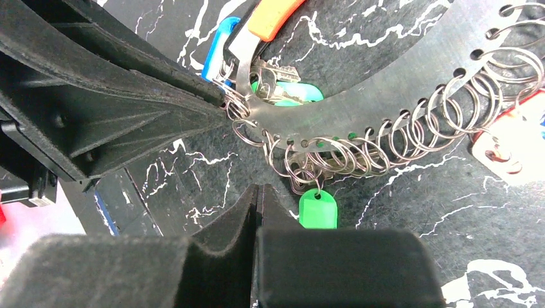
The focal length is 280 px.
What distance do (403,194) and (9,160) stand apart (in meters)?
0.17

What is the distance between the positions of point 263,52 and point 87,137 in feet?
0.33

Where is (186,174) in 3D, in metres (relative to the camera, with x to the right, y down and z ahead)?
(-0.067, 0.014, 0.213)

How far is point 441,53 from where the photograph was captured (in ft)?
0.36

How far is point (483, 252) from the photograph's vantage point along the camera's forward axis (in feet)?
0.40

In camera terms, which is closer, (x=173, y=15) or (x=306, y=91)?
(x=306, y=91)

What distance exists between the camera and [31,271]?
0.101 ft

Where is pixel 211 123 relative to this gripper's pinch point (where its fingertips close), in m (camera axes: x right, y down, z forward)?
(-0.027, -0.037, 0.010)

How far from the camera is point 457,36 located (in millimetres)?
106

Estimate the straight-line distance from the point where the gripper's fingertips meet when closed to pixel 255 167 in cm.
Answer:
3.1

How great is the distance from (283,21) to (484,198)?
0.13 m

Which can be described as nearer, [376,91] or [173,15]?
[376,91]

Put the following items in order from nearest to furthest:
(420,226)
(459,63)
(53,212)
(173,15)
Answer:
(459,63), (420,226), (173,15), (53,212)

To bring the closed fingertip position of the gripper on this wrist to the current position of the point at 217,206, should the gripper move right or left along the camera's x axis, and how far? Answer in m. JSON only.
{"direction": "left", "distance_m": 0.032}

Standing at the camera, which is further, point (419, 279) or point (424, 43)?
point (424, 43)

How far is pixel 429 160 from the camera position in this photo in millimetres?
127

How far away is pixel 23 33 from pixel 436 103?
14.3 centimetres

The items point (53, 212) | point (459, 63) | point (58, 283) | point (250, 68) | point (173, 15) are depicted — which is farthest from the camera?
point (53, 212)

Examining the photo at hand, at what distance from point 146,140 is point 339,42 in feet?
0.37

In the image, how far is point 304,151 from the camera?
14.3cm

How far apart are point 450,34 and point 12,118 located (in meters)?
0.17

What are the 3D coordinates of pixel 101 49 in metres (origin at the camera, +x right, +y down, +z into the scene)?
(-0.074, -0.046, 0.119)

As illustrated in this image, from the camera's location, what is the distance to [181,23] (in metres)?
0.19

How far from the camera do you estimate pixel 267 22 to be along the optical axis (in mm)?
144

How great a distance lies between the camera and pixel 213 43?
0.570ft

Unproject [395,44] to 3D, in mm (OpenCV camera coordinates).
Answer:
(56, -51, 125)

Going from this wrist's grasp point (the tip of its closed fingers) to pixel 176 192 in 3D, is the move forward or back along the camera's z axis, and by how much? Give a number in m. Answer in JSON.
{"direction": "forward", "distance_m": 0.073}
